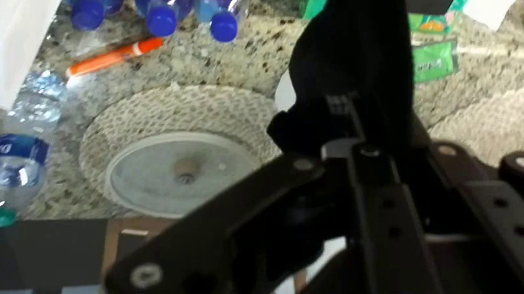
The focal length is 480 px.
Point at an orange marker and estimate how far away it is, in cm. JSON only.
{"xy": [114, 56], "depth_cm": 58.9}
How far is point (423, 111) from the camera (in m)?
0.781
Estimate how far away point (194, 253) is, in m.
0.091
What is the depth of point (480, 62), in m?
0.713
